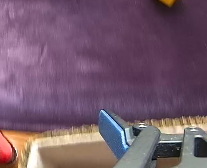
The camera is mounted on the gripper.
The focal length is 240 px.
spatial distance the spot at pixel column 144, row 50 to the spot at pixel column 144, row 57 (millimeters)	10
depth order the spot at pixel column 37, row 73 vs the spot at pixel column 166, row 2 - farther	spot at pixel column 166, row 2
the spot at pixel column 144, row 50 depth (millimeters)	264
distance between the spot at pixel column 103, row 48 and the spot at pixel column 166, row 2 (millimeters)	114
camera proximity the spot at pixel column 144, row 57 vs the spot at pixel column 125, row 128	spot at pixel column 125, row 128
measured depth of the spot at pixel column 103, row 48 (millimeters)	256
